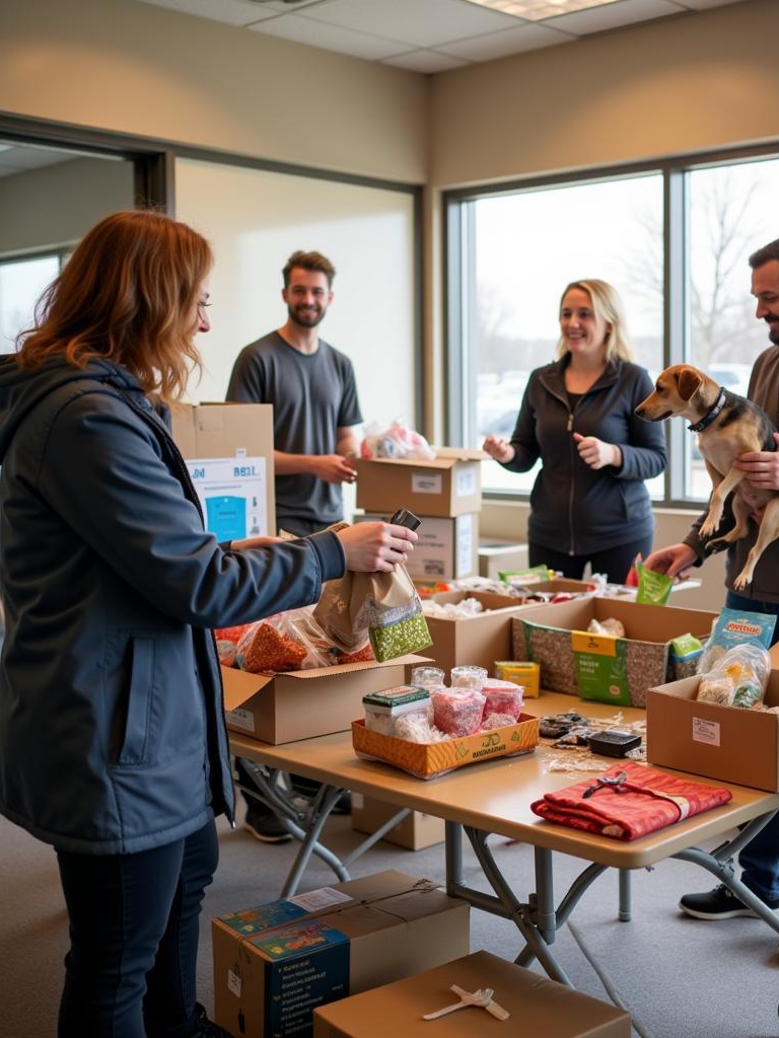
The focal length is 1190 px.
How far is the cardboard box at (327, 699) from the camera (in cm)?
226.0
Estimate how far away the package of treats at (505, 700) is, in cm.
217.4
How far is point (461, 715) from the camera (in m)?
2.082
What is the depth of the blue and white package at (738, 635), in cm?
224.4
